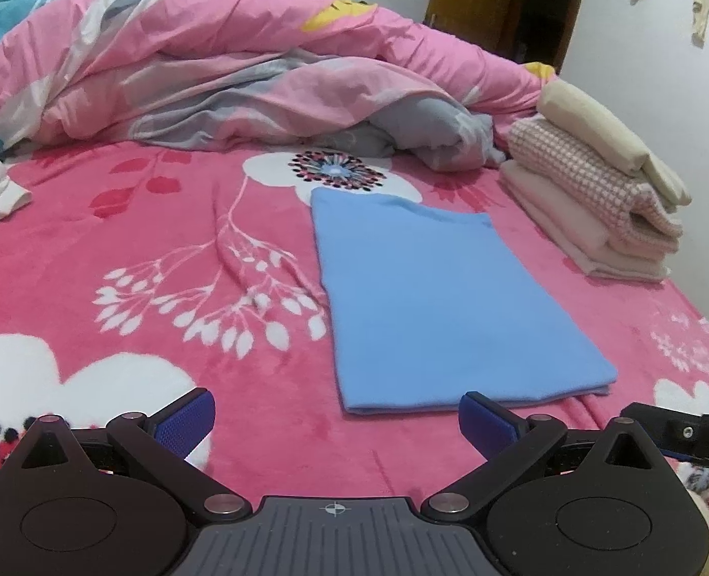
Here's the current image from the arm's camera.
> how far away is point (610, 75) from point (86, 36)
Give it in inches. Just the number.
77.2
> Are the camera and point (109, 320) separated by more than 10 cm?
Yes.
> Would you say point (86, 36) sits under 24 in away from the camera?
Yes.
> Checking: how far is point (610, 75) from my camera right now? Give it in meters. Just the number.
1.290
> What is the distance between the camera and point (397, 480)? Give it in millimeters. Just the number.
175
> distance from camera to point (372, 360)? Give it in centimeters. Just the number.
22.5
